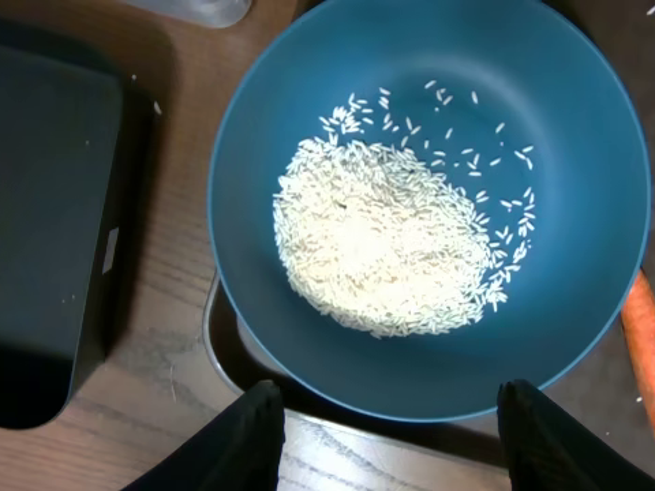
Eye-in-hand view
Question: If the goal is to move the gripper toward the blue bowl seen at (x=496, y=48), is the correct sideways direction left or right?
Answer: right

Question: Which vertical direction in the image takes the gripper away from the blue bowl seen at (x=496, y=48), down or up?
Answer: down

